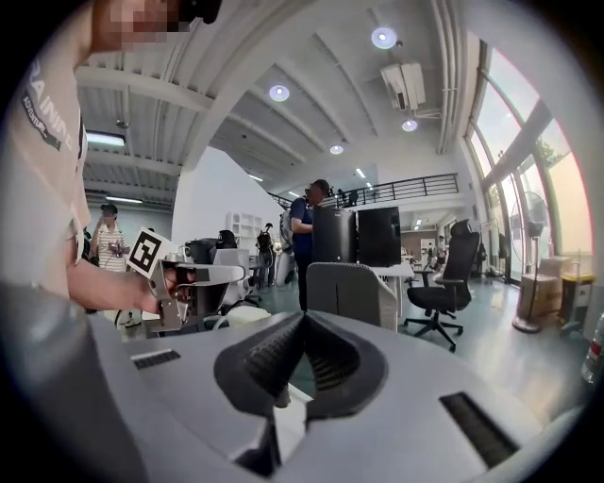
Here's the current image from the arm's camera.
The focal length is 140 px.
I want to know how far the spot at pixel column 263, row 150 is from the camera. About 20.3 feet.
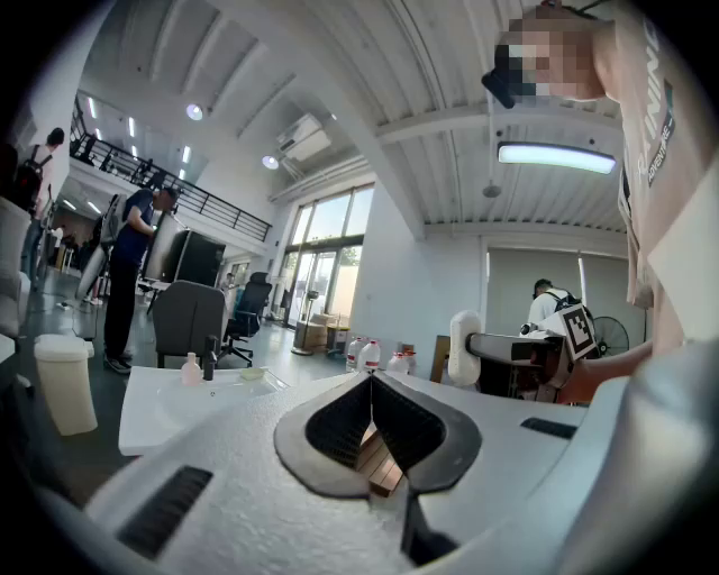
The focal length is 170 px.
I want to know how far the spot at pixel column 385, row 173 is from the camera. About 5.4 feet.
